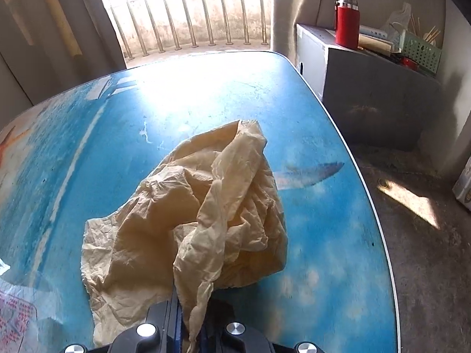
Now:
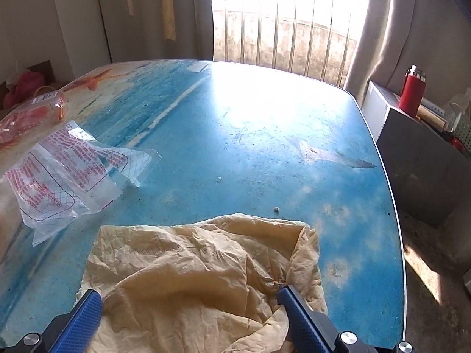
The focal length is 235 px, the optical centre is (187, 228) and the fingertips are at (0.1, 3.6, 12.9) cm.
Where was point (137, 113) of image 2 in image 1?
[37, 197]
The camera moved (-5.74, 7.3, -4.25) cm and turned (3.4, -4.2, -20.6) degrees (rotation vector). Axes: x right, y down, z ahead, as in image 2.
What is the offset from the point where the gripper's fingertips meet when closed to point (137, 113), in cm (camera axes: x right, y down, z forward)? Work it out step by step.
In image 1: (37, 197)
Lens distortion: too large to triangulate
Depth by eye: about 25.8 cm
Right of the camera: about -6.2 cm
Down from the camera: about -14.2 cm
From the fingertips = (right, down, depth) - fingertips = (-6.2, -14.2, 25.8) - (0.1, 3.6, 12.9) = (-6.3, -17.8, 12.9) cm
If I closed now, would that point be between the fingertips? no
